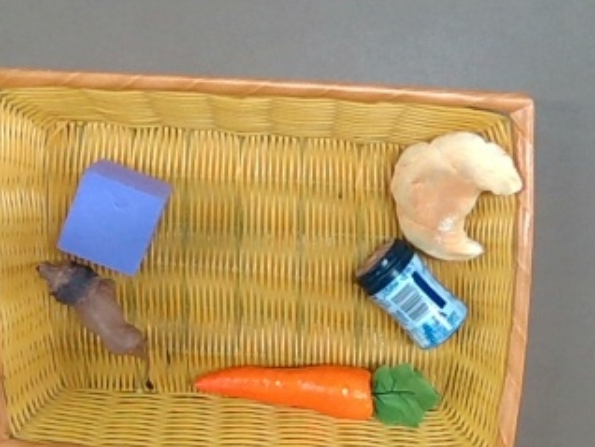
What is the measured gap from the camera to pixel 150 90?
0.498 metres

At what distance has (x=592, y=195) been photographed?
576mm

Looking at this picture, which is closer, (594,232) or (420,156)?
(420,156)

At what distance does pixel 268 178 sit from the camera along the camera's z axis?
22.27 inches

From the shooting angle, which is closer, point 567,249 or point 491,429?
point 491,429

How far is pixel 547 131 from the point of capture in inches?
22.45

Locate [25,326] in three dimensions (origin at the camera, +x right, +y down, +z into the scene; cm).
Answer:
(-20.8, 7.9, 54.3)

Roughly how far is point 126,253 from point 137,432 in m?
0.145

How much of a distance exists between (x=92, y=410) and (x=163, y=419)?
0.191 ft

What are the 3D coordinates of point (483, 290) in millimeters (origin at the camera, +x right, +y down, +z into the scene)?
(140, 51, 549)

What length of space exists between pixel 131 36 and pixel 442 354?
34.6cm

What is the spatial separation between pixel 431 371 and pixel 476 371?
3.6cm

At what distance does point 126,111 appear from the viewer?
0.531 m

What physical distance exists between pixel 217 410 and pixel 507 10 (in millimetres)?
382

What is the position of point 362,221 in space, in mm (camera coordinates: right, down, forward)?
(50, -1, 571)

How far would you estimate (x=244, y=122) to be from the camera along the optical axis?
541 mm

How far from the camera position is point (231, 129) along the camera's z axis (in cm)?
55.2

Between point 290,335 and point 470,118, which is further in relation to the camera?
point 290,335

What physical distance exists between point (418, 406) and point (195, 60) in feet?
1.035

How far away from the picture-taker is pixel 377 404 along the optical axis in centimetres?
55.5

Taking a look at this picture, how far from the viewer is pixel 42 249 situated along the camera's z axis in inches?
21.98
